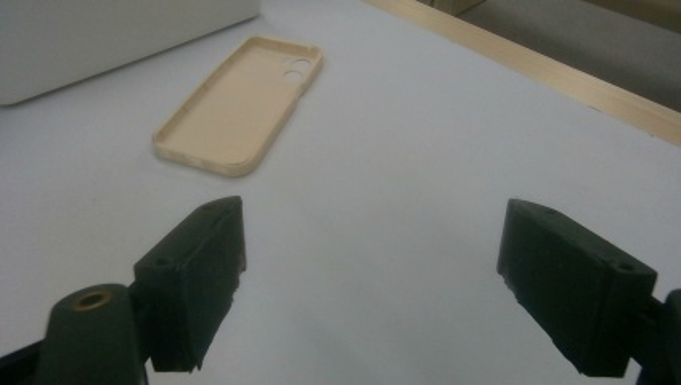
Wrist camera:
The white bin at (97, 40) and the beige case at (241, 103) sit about 130 mm from each other.
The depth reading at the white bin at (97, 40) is 288 mm.
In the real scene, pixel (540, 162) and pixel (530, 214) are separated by 210 mm, point to point.
